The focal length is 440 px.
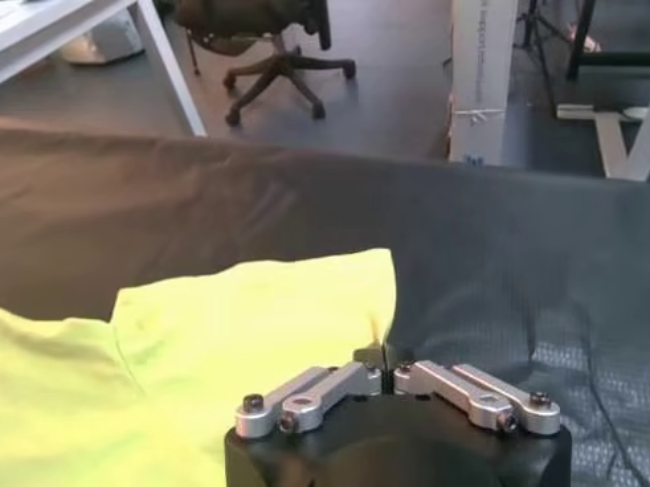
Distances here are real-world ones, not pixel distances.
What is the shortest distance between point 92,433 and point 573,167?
5.079 feet

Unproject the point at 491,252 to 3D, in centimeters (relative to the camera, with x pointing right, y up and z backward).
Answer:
(10.1, -0.5, -25.7)

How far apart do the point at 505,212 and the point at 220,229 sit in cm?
19.4

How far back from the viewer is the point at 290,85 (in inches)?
82.88

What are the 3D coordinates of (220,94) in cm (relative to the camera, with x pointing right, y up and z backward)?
(-50.0, 71.8, -215.9)

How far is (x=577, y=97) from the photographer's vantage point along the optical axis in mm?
1641

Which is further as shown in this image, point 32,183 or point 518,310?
point 32,183

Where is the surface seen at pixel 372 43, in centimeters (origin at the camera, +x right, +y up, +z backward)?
(25.3, 105.0, -228.0)

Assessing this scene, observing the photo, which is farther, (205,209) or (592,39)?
(592,39)

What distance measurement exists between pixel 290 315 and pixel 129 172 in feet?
0.693

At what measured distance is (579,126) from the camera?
153.0 cm

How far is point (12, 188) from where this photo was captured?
0.392m

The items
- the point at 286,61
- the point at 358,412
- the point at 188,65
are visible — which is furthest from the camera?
the point at 188,65

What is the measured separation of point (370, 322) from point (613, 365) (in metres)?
0.126

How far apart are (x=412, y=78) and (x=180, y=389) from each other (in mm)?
1985

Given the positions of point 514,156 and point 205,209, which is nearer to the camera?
point 205,209

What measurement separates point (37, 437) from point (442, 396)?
0.203 m

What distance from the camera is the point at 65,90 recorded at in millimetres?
2415

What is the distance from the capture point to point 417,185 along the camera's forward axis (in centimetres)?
30.7

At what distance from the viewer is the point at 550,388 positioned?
19.7cm

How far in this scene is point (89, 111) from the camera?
2.209 m

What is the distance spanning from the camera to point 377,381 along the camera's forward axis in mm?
194

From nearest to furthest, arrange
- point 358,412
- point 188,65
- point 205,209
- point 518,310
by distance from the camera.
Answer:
1. point 358,412
2. point 518,310
3. point 205,209
4. point 188,65
